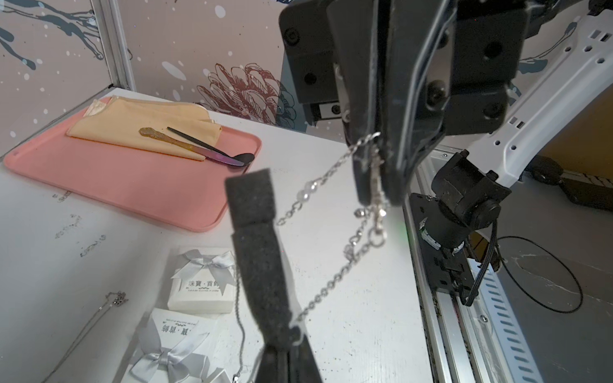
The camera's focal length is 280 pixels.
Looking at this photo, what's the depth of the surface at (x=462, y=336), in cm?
Somewhere near 40.0 centimetres.

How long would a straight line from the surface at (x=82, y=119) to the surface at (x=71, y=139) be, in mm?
approx 50 millimetres

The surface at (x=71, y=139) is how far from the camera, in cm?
Roughly 49.7 centimetres.

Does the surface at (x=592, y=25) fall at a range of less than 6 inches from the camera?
nope

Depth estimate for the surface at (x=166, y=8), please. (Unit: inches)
The surface at (x=166, y=8) sits about 23.8 inches away.

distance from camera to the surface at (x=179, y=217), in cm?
Somewhere near 42.5 centimetres.

